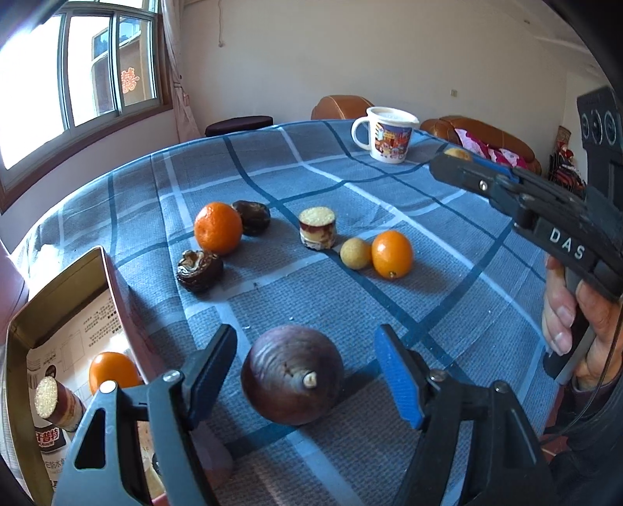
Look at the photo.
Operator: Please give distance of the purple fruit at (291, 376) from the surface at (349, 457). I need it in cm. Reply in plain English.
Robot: The 3D distance between the purple fruit at (291, 376) and the surface at (349, 457) comes to 6.3 centimetres.
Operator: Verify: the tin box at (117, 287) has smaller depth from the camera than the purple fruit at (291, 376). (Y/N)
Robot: N
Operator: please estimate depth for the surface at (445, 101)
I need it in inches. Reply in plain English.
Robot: In this image, the depth of the surface at (445, 101) is roughly 71.7 inches.
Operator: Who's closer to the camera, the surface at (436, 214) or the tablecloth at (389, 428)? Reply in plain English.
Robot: Comparing the surface at (436, 214) and the tablecloth at (389, 428), the smaller distance from the camera belongs to the tablecloth at (389, 428).
